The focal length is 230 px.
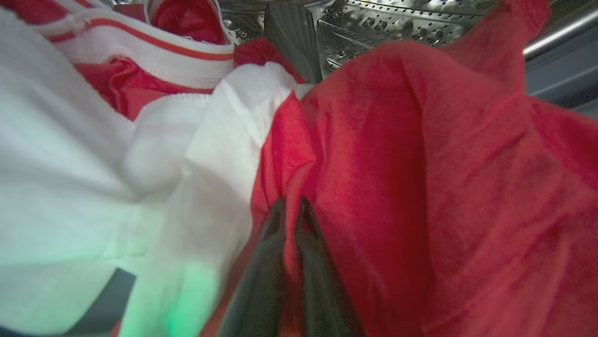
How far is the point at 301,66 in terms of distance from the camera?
0.223 m

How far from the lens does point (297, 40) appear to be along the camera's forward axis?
23.8 cm

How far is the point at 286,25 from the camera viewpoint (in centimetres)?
24.3

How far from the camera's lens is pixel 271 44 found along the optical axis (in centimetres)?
24.4

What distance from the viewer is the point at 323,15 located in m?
0.270

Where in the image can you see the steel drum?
(382,23)

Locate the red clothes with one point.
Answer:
(420, 164)
